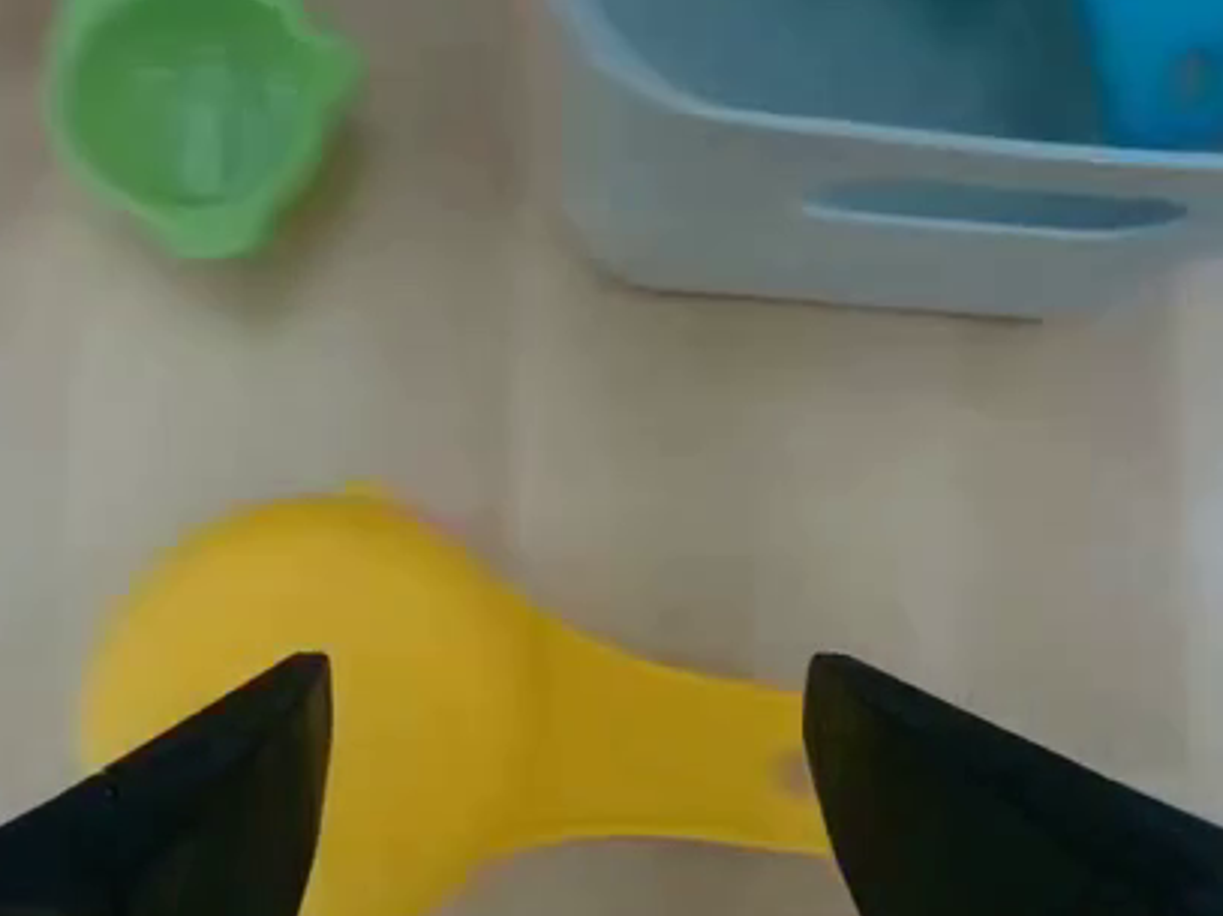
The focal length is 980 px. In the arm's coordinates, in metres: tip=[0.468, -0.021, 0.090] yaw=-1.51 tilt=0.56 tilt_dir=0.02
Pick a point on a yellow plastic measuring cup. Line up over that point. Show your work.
Yellow plastic measuring cup: at (569, 761)
Where the gripper would land: (532, 700)
Error right in the picture: about 0.009 m
Error up in the picture: about -0.011 m
Picture right, in the arm's axes = (cos(yaw), sin(yaw)) = (cos(-1.51), sin(-1.51)) = (0.061, -0.998)
Picture up, in the arm's axes = (-sin(yaw), cos(yaw)) = (0.998, 0.061)
Move = error right * picture right + error up * picture up = 0.009 * (0.061, -0.998) + (-0.011) * (0.998, 0.061) = (-0.010, -0.010) m
Target = tip + move = (0.468, -0.021) + (-0.010, -0.010) = (0.458, -0.031) m
Length of the move = sqrt((-0.010)^2 + (-0.010)^2) = 0.014 m
Lined up before the move (within 0.02 m)? 0.014 < 0.02, so yes
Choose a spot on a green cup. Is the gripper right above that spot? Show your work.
Green cup: at (202, 79)
Where the gripper would land: (532, 700)
Error right in the picture: about -0.065 m
Error up in the picture: about 0.128 m
Picture right, in the arm's axes = (cos(yaw), sin(yaw)) = (cos(-1.51), sin(-1.51)) = (0.061, -0.998)
Picture up, in the arm's axes = (-sin(yaw), cos(yaw)) = (0.998, 0.061)
Move = error right * picture right + error up * picture up = -0.065 * (0.061, -0.998) + 0.128 * (0.998, 0.061) = (0.124, 0.073) m
Target = tip + move = (0.468, -0.021) + (0.124, 0.073) = (0.592, 0.052) m
Length of the move = sqrt(0.124^2 + 0.073^2) = 0.144 m
Lined up (within 0.02 m)? 0.144 >= 0.02, so no
